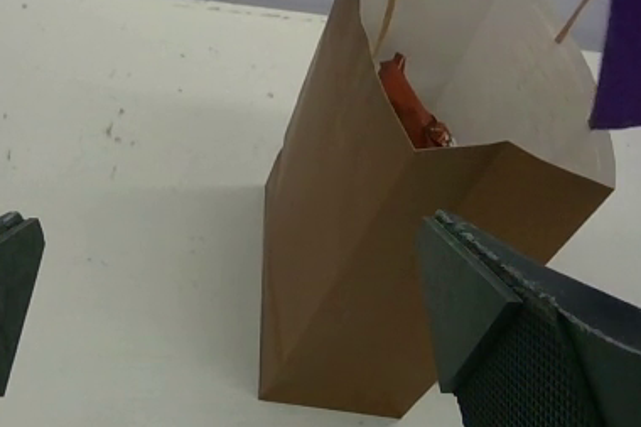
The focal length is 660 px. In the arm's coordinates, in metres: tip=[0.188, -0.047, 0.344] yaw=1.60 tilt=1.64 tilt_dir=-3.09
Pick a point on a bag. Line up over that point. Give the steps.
Bag: at (525, 172)
Going straight down, the gripper lands: below the picture
Gap right in the picture ≈ 0.156 m
Gap up in the picture ≈ 0.126 m
Picture right, in the arm's axes = (cos(yaw), sin(yaw)) = (cos(1.60), sin(1.60)) = (-0.029, 1.000)
Picture up, in the arm's axes = (-sin(yaw), cos(yaw)) = (-1.000, -0.029)
Move = gap right × picture right + gap up × picture up = 0.156 × (-0.029, 1.000) + 0.126 × (-1.000, -0.029) = (-0.131, 0.152) m
Target = tip + move = (0.188, -0.047) + (-0.131, 0.152) = (0.057, 0.105) m
Length of the move = √((-0.131)² + 0.152²) = 0.201 m
Lined up already (within 0.02 m)? 0.201 ≥ 0.02, so no
